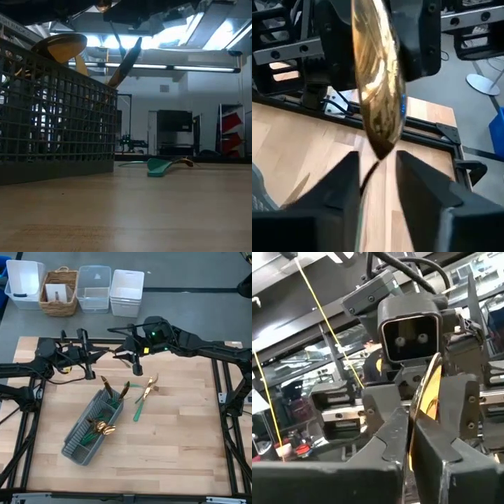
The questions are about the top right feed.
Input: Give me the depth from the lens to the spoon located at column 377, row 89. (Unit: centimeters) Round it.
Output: 9cm
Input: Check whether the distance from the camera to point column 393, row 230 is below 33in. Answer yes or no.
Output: yes
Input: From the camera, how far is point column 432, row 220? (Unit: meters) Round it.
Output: 0.07m
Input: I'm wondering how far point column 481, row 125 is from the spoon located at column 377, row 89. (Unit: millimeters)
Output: 2435mm
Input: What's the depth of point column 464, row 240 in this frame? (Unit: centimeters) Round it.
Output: 5cm
